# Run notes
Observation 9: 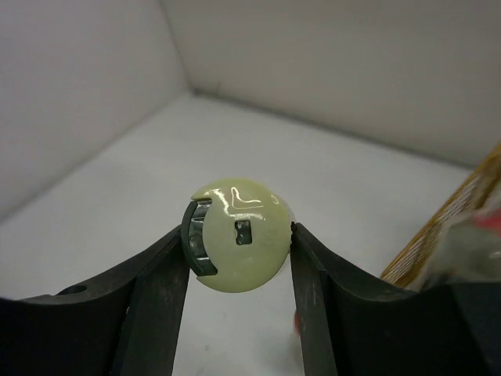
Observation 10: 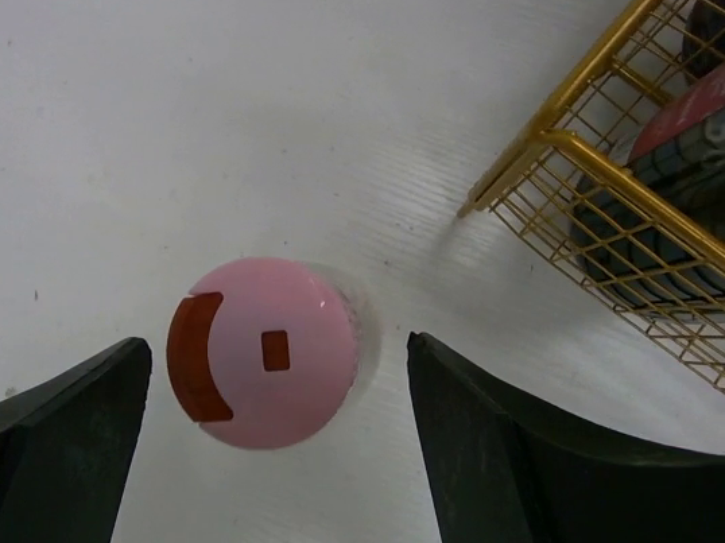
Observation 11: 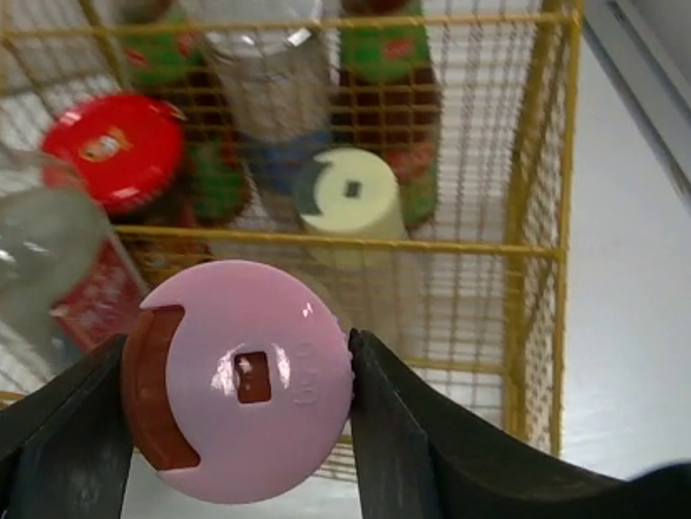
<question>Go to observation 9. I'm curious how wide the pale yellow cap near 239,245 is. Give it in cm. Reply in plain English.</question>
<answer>About 4.5 cm, judging by the image.</answer>
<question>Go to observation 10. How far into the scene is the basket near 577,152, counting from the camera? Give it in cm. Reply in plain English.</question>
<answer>11.1 cm.</answer>
